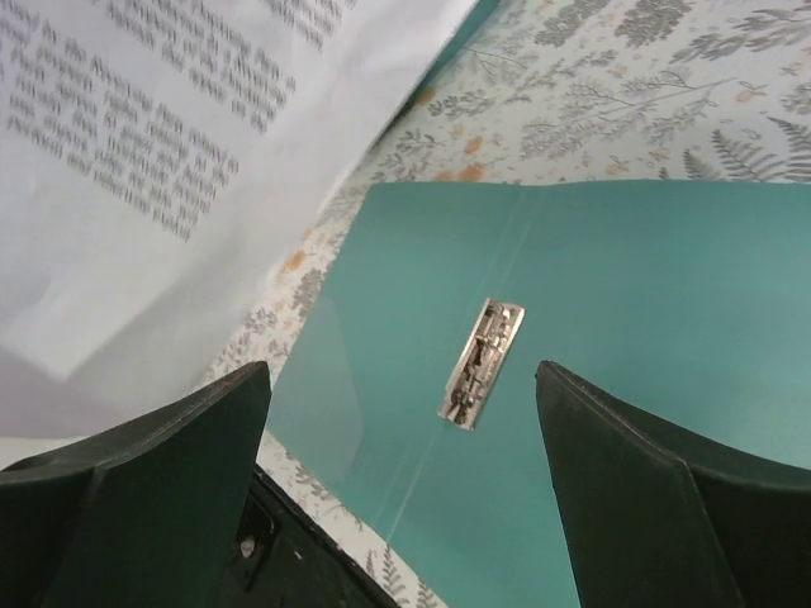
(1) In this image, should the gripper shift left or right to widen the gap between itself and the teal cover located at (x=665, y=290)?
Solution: left
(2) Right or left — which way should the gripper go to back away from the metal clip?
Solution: left
